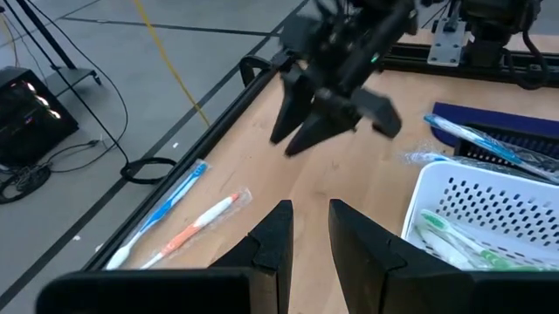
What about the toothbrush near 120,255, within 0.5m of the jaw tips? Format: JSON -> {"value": true}
